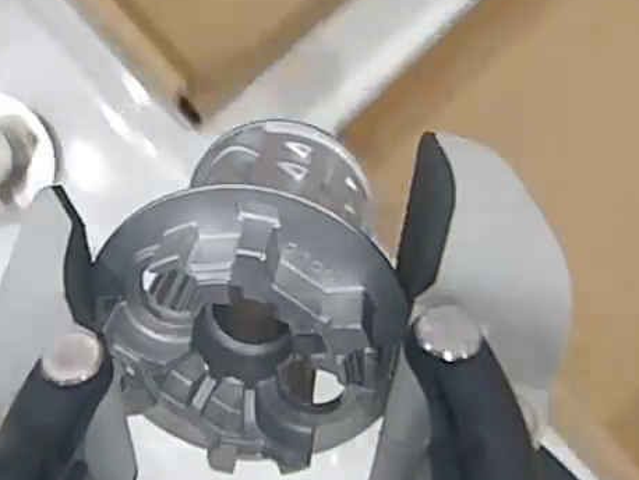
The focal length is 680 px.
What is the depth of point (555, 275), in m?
0.097
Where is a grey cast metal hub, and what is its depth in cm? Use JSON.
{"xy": [247, 297], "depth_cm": 10.8}
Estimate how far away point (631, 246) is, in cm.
30.4
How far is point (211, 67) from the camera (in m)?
0.303
